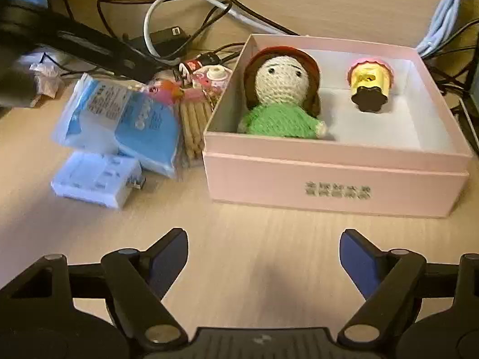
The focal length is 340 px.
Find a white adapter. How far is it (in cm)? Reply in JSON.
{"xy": [102, 178], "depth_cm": 27.5}
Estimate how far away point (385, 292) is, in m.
0.070
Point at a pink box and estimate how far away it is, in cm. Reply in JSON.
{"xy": [397, 160], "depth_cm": 22.8}
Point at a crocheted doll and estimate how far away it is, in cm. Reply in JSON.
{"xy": [281, 77], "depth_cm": 31.2}
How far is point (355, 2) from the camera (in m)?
0.392
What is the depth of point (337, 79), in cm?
39.1
